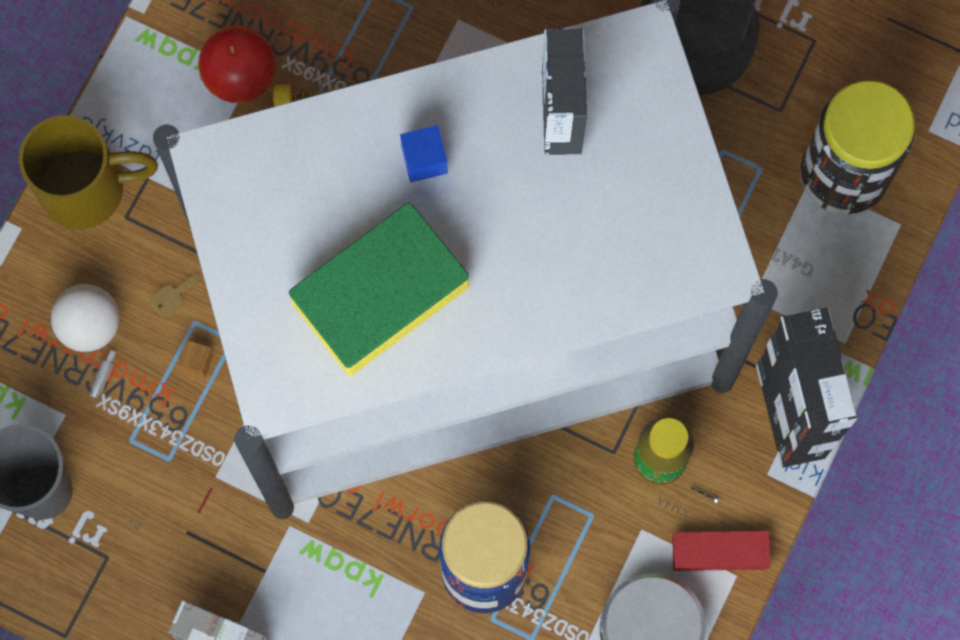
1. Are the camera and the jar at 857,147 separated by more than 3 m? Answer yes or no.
no
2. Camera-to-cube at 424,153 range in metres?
1.63
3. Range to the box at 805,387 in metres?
1.74
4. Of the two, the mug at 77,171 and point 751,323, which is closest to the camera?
point 751,323
